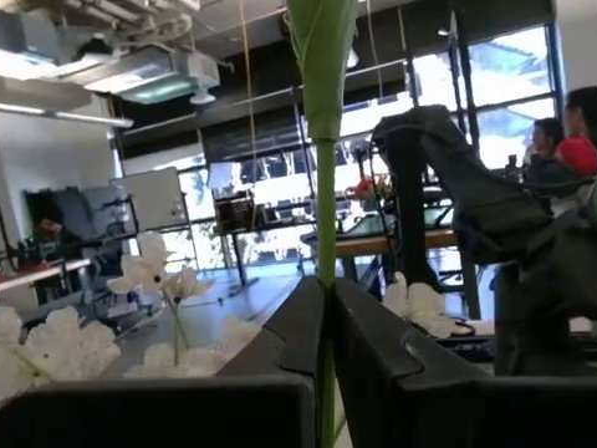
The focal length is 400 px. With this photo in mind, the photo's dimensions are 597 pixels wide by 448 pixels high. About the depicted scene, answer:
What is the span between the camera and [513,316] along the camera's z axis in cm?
36.6

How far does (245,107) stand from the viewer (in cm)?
462.4

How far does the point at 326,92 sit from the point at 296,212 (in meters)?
4.32

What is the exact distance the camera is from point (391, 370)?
61 millimetres

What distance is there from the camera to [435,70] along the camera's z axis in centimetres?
382.8

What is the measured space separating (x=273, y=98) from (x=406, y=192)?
13.696 feet

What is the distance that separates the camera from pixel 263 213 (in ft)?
14.68

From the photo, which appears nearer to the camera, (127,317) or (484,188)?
(484,188)

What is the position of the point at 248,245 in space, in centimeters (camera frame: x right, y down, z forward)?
(-59.3, 25.7, 472.4)

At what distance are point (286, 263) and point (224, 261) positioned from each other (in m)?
0.76

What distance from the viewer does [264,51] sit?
14.883 feet

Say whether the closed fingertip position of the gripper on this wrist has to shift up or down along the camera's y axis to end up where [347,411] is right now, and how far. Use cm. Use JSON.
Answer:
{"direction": "down", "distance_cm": 2.0}

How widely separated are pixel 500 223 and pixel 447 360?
363 mm

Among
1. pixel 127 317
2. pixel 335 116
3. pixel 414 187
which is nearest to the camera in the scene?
pixel 335 116

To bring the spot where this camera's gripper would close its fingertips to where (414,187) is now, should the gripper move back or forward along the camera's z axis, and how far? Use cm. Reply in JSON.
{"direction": "forward", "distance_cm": 47.9}

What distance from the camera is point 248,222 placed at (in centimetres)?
432.2

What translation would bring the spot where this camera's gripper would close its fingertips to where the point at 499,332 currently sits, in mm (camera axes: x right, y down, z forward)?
(185, 85, 278)

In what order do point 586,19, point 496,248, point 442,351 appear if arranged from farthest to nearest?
point 586,19, point 496,248, point 442,351

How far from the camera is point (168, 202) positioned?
4.73 m

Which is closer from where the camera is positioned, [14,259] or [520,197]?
[520,197]

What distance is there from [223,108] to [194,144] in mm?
555

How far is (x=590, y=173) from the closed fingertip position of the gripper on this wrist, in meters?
0.42

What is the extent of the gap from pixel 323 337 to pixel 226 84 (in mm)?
4967

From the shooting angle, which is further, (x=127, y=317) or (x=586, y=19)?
(x=127, y=317)

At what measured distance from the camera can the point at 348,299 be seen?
0.09m

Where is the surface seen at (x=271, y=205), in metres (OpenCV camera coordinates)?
(-0.299, -0.198, 4.477)

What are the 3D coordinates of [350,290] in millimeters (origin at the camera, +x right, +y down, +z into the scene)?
(12, 16, 96)
